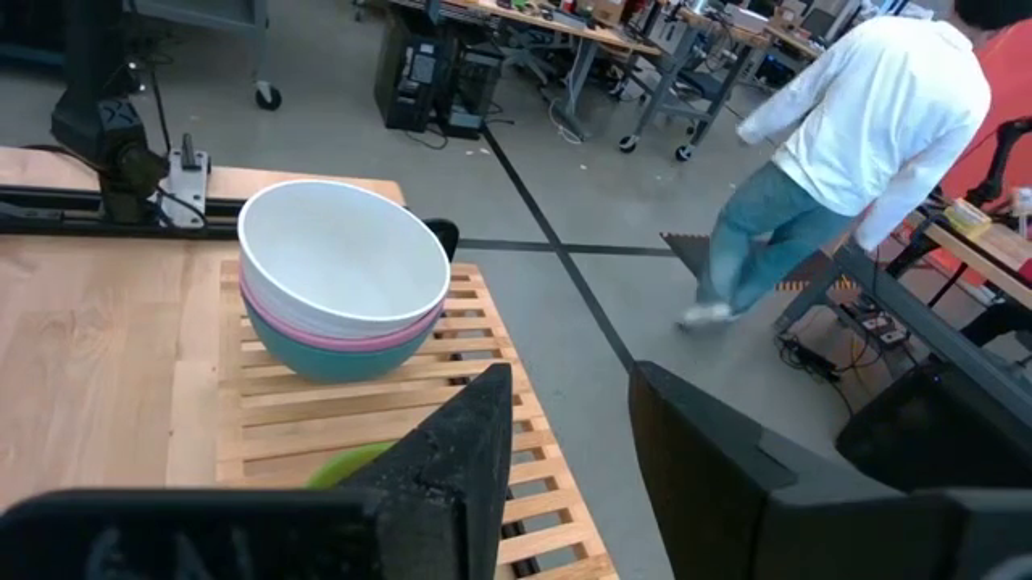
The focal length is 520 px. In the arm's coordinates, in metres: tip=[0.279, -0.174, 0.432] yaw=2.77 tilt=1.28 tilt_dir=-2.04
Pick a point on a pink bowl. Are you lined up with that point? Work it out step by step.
Pink bowl: at (323, 335)
Going straight down, the gripper lands: below the picture
Gap right in the picture ≈ -0.084 m
Gap up in the picture ≈ 0.172 m
Picture right, in the arm's axes = (cos(yaw), sin(yaw)) = (cos(2.77), sin(2.77)) = (-0.932, 0.363)
Picture up, in the arm's axes = (-sin(yaw), cos(yaw)) = (-0.363, -0.932)
Move = gap right × picture right + gap up × picture up = -0.084 × (-0.932, 0.363) + 0.172 × (-0.363, -0.932) = (0.016, -0.191) m
Target = tip + move = (0.279, -0.174) + (0.016, -0.191) = (0.295, -0.365) m
Length of the move = √(0.016² + (-0.191)²) = 0.192 m
Lined up (within 0.02 m)? 0.192 ≥ 0.02, so no
